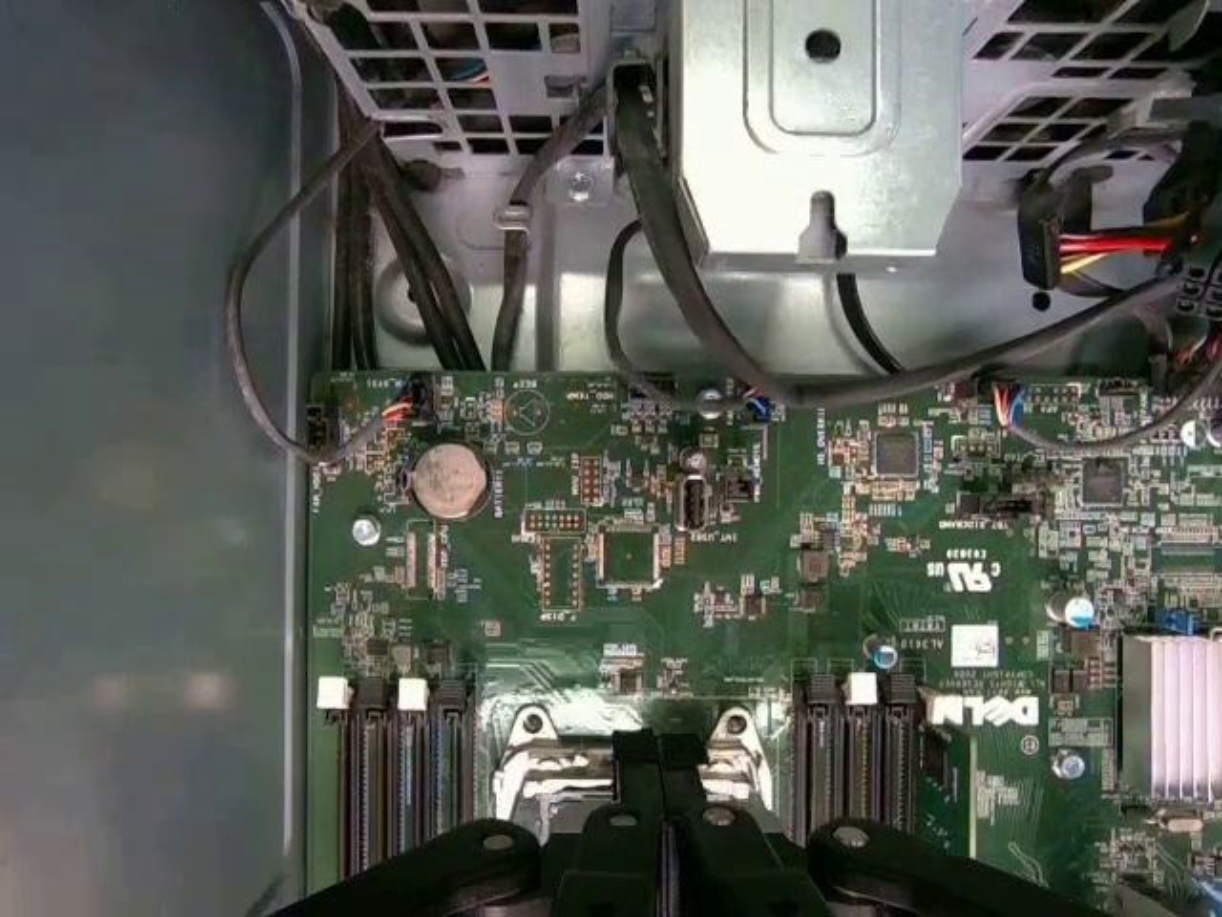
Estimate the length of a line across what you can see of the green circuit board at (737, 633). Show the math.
Actual size ~ 22.6 cm
Edges: (309, 618), (1120, 648)
Size in pixels = sqrt((1120 - 309)**2 + (648 - 618)**2) = 812 px
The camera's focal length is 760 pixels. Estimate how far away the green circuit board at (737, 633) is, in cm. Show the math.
Distance = focal length * actual size / size in pixels = 760 * 22.6 / 812 = 21.2 cm
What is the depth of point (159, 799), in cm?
14.4
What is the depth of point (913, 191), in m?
0.127
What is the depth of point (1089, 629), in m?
0.209
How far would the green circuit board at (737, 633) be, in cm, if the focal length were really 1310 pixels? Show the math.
Distance = focal length * actual size / size in pixels = 1310 * 22.6 / 812 = 36.5 cm
